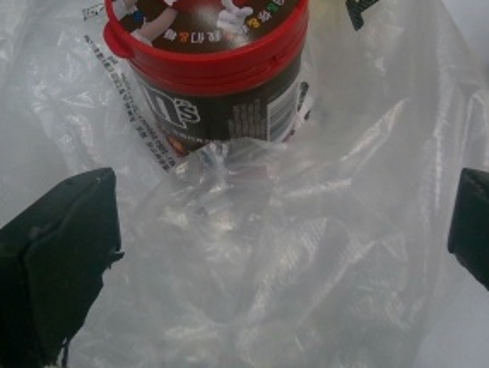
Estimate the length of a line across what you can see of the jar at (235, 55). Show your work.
Actual size ~ 5.7 cm
Edges: (120, 57), (302, 55)
Apparent size = sqrt((302 - 120)**2 + (57 - 55)**2) = 182 px
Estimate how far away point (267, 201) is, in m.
0.126
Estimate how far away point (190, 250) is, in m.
0.120
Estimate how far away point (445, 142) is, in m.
0.111
